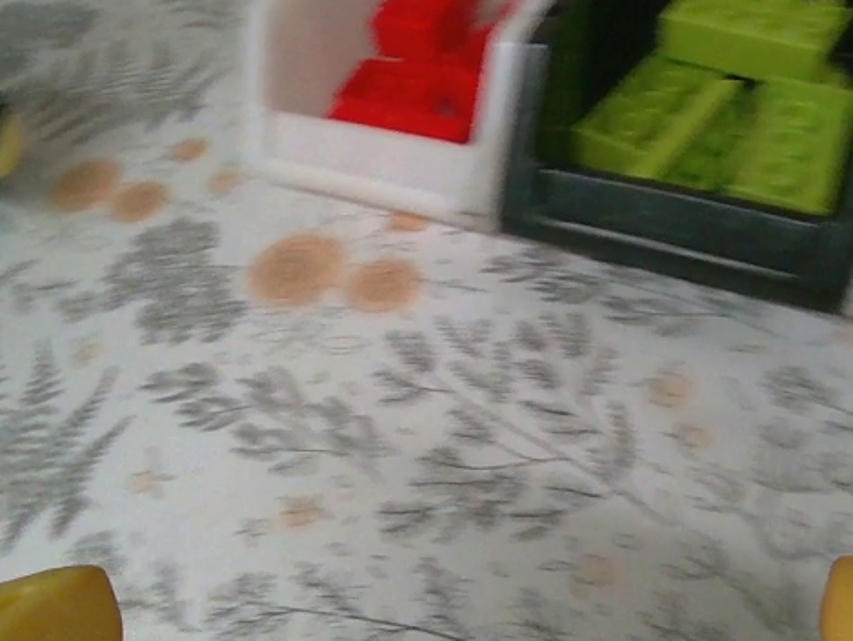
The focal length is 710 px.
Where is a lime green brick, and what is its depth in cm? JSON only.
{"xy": [737, 28], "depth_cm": 27.6}
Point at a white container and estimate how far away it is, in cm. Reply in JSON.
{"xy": [308, 35], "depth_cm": 30.6}
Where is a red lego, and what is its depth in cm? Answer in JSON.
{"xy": [422, 22], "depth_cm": 31.8}
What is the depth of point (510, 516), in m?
0.22
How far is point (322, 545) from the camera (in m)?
0.23
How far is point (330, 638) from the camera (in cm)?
21.0
